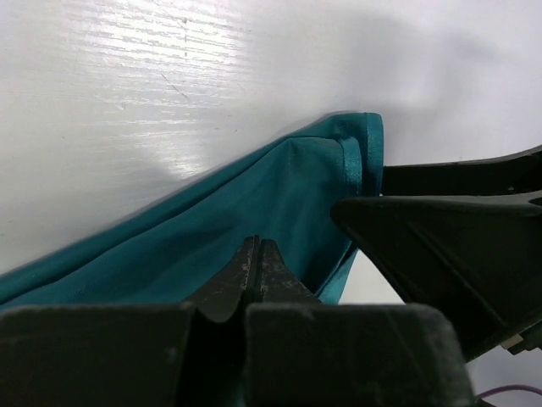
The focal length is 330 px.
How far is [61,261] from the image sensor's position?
0.127m

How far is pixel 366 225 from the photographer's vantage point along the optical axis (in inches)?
5.86

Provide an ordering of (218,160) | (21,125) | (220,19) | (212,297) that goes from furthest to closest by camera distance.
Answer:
(218,160)
(220,19)
(21,125)
(212,297)

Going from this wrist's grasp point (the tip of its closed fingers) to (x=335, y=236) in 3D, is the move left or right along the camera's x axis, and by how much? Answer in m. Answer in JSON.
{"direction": "right", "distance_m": 0.040}

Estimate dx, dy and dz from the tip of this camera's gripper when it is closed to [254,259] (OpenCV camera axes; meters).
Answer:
(-0.001, 0.001, -0.038)

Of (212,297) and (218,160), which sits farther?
(218,160)

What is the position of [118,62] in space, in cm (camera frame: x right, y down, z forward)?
(-5.6, -5.2, 11.8)

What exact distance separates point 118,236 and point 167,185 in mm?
30

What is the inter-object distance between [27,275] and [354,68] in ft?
0.610

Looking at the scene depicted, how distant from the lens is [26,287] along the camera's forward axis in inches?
4.78

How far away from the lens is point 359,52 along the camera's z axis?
187 millimetres

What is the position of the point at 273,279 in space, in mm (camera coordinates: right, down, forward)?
(0, 20, 94)

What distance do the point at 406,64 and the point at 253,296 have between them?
7.90 inches

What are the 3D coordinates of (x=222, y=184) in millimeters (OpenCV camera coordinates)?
(-25, -11, 160)

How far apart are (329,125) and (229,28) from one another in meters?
0.074

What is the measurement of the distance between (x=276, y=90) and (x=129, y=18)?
7.1 centimetres

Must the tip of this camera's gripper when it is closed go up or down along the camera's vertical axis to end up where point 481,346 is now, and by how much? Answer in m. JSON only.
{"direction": "down", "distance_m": 0.035}

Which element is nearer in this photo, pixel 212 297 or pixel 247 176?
pixel 212 297

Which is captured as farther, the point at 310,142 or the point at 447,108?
the point at 447,108

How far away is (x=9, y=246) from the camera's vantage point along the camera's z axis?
4.62 inches

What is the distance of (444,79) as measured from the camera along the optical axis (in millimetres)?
249

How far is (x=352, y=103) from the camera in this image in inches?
7.80

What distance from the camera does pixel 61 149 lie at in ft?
0.383

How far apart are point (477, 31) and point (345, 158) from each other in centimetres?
18.8

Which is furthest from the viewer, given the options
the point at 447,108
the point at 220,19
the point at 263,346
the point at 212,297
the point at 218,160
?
the point at 447,108

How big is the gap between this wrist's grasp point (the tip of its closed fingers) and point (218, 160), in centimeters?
4.4

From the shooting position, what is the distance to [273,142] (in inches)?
6.78
